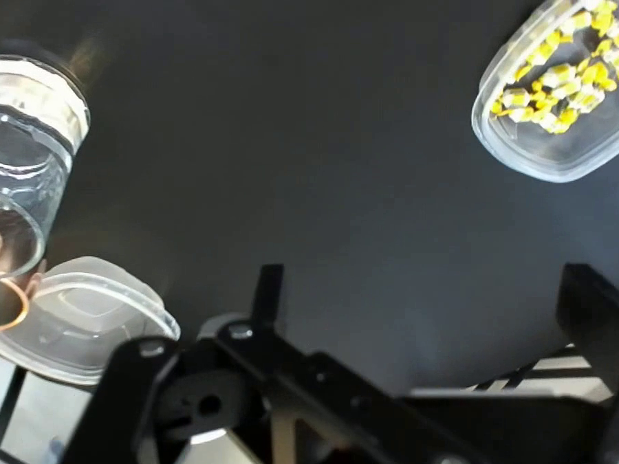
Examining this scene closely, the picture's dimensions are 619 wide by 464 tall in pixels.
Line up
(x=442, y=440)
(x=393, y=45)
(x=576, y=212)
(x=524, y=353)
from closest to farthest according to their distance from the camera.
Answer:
(x=442, y=440)
(x=393, y=45)
(x=576, y=212)
(x=524, y=353)

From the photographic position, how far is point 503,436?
84 millimetres

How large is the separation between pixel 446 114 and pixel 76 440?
45.6 centimetres

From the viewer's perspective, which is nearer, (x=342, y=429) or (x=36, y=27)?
(x=342, y=429)

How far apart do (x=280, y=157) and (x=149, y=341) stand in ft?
1.285

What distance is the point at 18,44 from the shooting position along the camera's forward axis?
386 mm

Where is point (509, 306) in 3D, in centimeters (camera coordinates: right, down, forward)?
(29.1, 10.8, 72.2)

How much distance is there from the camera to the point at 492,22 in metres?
0.426

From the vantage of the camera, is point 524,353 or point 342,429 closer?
point 342,429

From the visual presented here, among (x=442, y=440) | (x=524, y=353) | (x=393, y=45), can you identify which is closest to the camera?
(x=442, y=440)

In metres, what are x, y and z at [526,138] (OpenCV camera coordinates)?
(0.216, -0.093, 0.495)

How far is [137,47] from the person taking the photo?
39.9 centimetres

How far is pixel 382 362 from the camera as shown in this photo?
778 millimetres

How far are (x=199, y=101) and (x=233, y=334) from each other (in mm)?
360

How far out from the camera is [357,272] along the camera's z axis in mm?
621

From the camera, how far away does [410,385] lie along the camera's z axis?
2.780ft

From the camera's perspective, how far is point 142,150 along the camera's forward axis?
46.4 centimetres

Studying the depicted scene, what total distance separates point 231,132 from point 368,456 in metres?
0.417

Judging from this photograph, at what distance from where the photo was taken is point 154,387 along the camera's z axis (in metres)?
0.097

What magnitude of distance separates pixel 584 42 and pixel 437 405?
1.516 feet

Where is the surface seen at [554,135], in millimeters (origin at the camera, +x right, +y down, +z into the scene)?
(245, -97, 498)

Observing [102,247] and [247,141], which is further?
[102,247]

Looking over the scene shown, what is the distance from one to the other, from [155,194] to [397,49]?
0.264m
